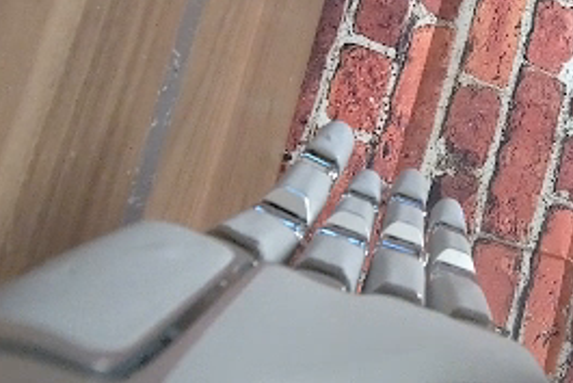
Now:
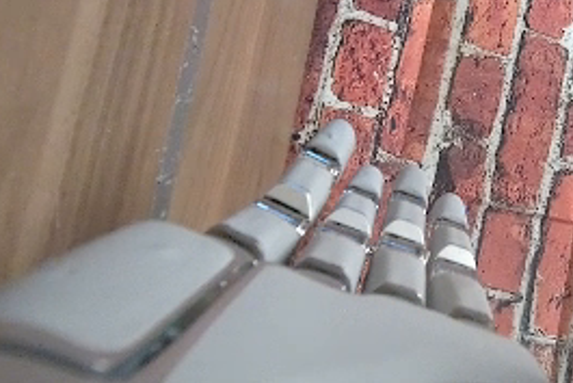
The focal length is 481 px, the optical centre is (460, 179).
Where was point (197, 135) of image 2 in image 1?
[175, 156]
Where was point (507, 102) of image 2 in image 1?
[502, 133]
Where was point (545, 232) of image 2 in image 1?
[535, 267]
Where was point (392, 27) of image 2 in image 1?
[391, 53]
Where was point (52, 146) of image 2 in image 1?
[6, 169]
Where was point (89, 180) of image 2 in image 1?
[47, 203]
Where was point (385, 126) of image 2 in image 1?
[378, 151]
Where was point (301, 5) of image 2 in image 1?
[299, 28]
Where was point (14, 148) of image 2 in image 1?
out of view
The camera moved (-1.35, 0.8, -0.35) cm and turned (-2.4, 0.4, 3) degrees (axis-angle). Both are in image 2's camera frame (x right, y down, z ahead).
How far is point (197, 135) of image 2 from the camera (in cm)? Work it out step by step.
In image 1: (175, 156)
Lens distortion: small
Without the rotation = (175, 156) rotated by (2.4, -0.4, -3) degrees = (168, 151)
Parallax in x = 168 - 197 = -29 px
Pixels from centre = 168 - 460 = -292 px
Depth = (focal length * move right - pixels from centre * move ahead) / parallax = (481 * (-1.35) - (-292) * (-0.35)) / (-29) = (-649.35 - 102.2) / (-29) = -751.55 / (-29) = 25.9 cm
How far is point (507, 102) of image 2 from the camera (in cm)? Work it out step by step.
In image 1: (502, 133)
Lens distortion: small, but non-square pixels can throw off triangulation
Estimated depth ~ 56.2 cm
